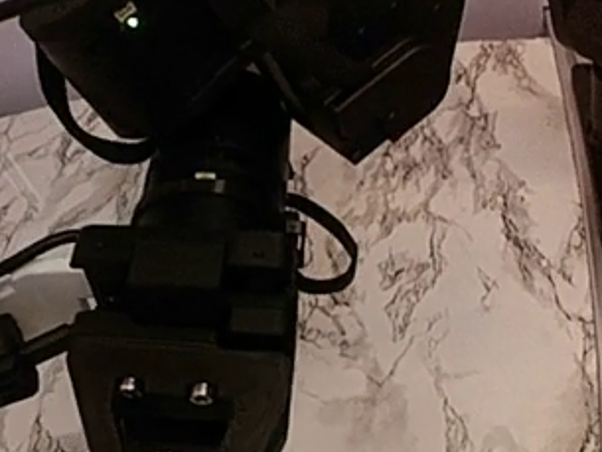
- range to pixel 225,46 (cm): 22.4
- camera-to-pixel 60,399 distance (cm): 43.0
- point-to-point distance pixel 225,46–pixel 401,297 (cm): 23.7
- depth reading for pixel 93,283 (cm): 18.9
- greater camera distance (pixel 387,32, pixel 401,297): pixel 401,297
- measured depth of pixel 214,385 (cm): 18.2
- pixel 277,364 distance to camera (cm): 18.4
